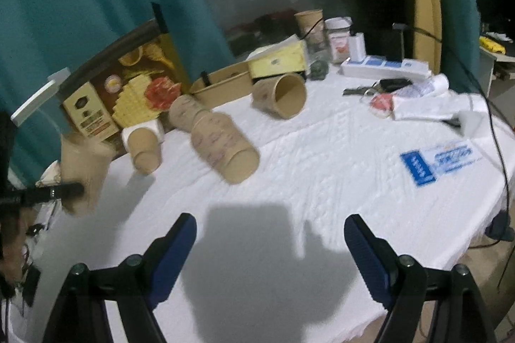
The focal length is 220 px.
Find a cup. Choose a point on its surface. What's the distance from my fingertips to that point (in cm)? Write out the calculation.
Where the fingertips would meet: pixel (270, 216), depth ≈ 12.9 cm
Cup: pixel (282, 95), depth ≈ 37.3 cm
Forward = object depth − fingertip depth = 37.3 − 12.9 = 24.4 cm
Right of the fingertips ≈ 2.3 cm
Down from the fingertips ≈ -14.4 cm
Straight-line distance = √(forward² + right² + down²) = √(24.4² + 2.3² + (-14.4)²) = 28.4 cm
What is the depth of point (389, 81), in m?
0.340
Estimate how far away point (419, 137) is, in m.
0.242
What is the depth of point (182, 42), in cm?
46.6
